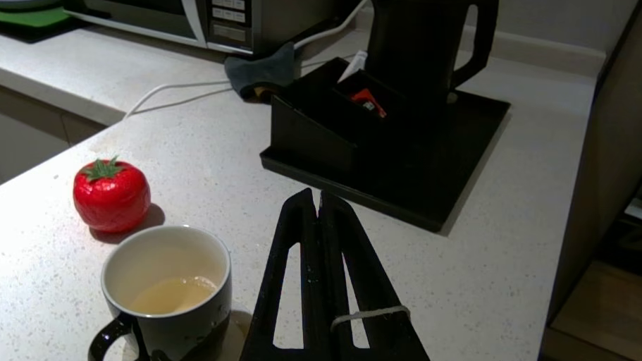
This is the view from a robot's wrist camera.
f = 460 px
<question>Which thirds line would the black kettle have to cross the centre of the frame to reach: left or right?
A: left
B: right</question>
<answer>A</answer>
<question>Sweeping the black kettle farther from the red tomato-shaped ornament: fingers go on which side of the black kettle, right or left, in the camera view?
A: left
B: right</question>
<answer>A</answer>
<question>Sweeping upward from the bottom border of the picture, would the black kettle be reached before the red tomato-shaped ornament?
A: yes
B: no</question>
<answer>B</answer>
